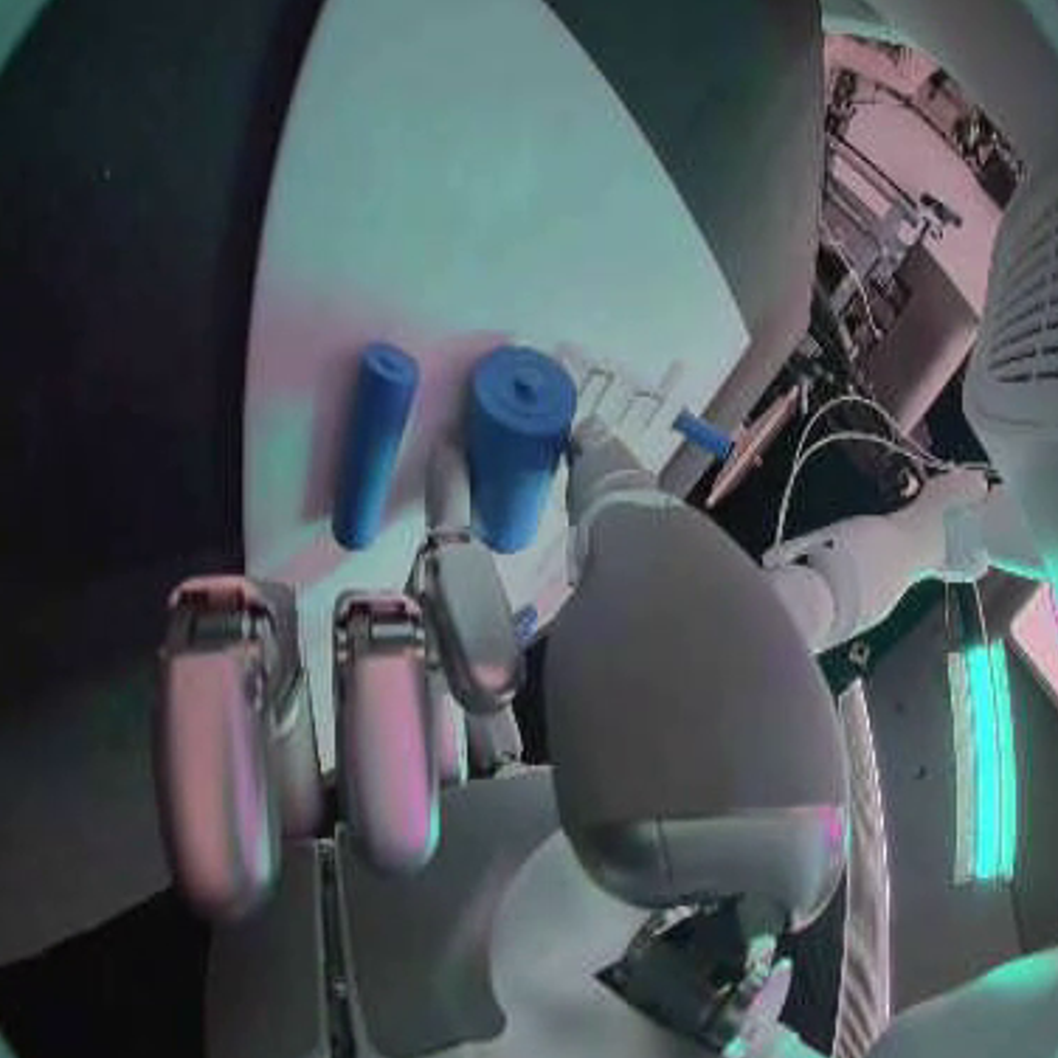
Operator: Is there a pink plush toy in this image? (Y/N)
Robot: N
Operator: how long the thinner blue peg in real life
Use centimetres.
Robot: about 4.9 cm
